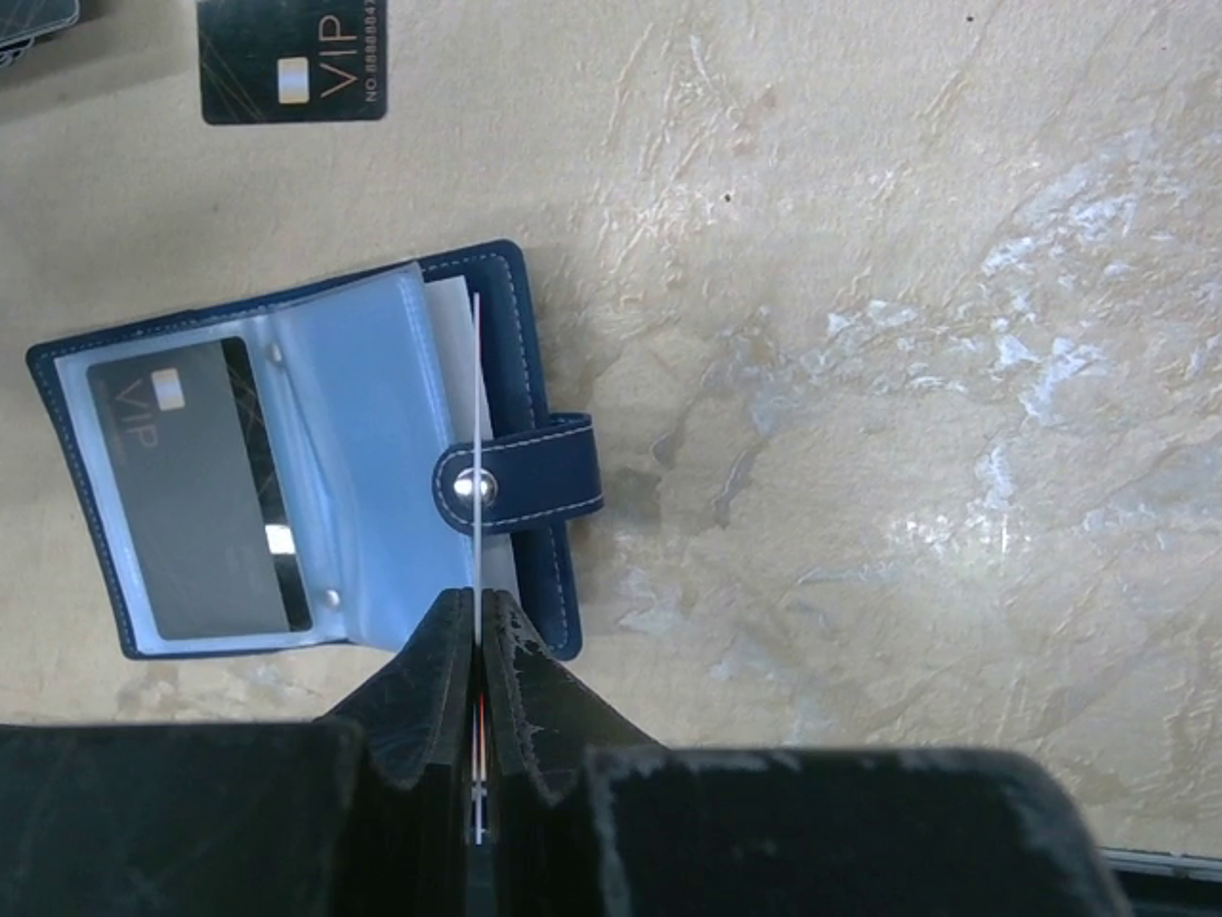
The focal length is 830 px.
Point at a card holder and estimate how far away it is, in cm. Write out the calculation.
Pixel: (342, 367)
Edges: (286, 293), (365, 642)
Apparent size = √((365 − 286)² + (642 − 293)²) = 358 px
Actual size ≈ 9.8 cm
Distance from the camera = focal length × actual size / apparent size = 830 × 9.8 / 358 = 22.7 cm
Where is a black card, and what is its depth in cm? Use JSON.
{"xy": [293, 52], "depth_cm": 21.4}
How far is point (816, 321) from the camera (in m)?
0.198
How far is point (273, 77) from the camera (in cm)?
21.7
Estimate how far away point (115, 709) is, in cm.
27.9
